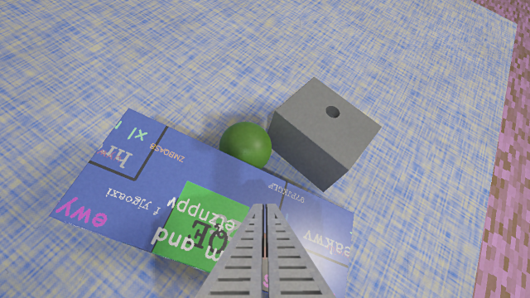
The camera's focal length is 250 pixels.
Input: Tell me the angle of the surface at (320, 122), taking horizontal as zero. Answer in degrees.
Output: 0°
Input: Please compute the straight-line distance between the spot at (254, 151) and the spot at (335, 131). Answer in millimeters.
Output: 67 millimetres
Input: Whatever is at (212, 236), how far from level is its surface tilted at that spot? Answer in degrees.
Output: 14°
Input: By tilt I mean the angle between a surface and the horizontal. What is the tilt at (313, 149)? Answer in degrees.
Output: 90°
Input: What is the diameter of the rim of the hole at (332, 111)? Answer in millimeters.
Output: 12 millimetres
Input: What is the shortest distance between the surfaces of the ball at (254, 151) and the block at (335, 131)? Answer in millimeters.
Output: 6 millimetres
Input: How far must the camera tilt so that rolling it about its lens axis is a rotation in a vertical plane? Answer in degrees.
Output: 60°
